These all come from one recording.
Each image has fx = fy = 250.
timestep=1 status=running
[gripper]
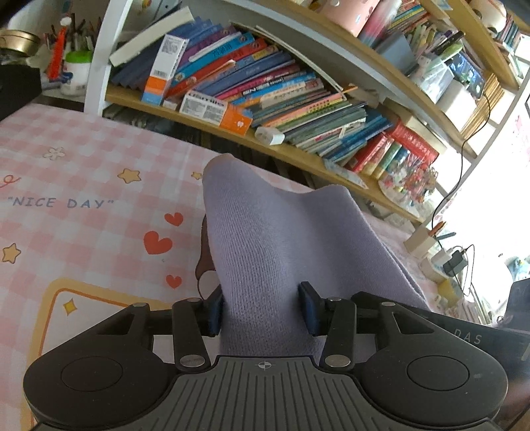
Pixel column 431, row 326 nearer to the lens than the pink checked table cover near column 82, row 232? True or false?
True.
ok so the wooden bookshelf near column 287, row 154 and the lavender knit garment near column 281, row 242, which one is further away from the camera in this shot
The wooden bookshelf.
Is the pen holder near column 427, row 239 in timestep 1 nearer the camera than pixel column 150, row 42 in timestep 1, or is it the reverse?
Pixel column 150, row 42 in timestep 1.
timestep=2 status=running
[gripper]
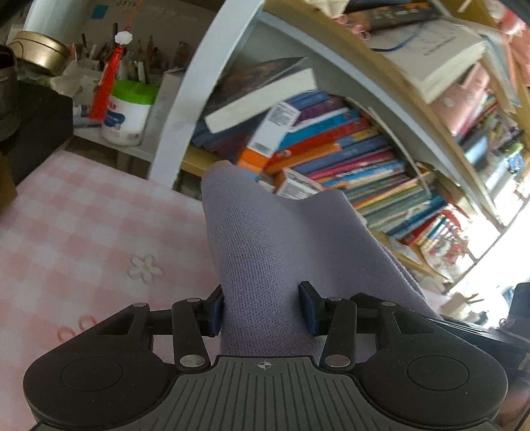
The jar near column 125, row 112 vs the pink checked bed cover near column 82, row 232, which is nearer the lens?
The pink checked bed cover.
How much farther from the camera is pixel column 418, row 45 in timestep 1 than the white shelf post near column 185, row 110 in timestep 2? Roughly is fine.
6 cm.
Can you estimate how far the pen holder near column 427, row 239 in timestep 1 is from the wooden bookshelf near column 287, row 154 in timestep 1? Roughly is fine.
Around 41 cm.
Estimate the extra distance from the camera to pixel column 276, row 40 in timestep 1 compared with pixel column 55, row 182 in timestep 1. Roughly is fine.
Around 13 cm.
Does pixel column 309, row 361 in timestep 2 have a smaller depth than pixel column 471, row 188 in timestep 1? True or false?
True.
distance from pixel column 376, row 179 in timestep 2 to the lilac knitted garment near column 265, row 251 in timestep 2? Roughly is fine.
Around 45 cm.
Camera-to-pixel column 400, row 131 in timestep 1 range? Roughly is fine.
Around 55 cm.
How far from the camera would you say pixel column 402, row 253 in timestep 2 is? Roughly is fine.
Around 57 cm.
